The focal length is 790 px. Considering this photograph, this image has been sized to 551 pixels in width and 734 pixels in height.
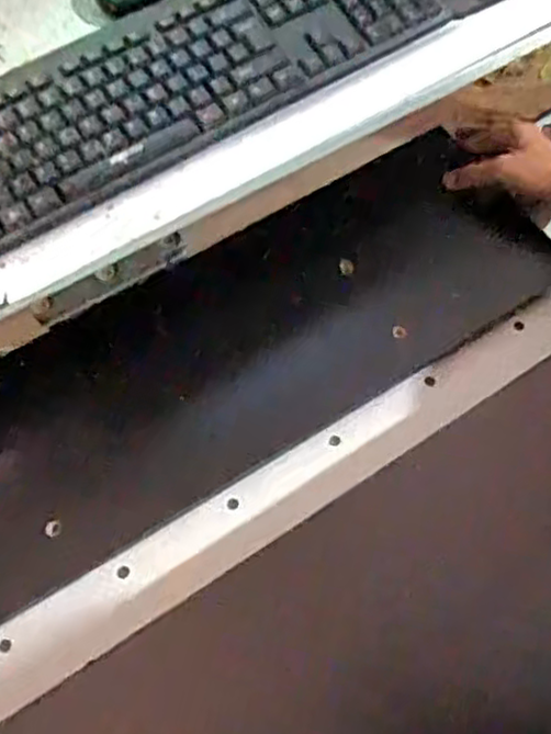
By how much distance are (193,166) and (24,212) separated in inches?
5.14

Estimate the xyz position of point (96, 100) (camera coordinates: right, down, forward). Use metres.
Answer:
(-0.139, -0.208, 0.617)

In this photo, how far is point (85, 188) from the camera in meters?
0.604

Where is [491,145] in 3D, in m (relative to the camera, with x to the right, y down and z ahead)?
(0.208, -0.213, 0.740)

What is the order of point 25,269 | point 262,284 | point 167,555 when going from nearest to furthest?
point 25,269
point 167,555
point 262,284

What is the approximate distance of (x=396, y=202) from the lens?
2.472 ft

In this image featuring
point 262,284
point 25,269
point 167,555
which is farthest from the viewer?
point 262,284

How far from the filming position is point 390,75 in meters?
0.662

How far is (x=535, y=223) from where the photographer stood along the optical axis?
747mm

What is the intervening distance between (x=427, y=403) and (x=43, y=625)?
0.351 metres

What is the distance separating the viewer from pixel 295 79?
0.634 m

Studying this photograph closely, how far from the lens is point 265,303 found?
743mm

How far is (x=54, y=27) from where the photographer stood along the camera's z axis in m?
0.669

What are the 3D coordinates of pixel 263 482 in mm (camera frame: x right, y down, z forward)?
(-9, 96, 671)

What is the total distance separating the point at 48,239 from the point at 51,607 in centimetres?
28.3

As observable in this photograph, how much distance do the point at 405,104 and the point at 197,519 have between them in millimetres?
399

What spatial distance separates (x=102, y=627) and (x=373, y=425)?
26.5 cm

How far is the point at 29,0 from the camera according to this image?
673mm

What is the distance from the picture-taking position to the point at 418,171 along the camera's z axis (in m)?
0.758

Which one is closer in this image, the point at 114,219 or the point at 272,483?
the point at 114,219

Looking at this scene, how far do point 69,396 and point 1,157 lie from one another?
232mm

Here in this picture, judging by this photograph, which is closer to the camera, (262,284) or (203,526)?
(203,526)

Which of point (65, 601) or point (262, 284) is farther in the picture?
point (262, 284)
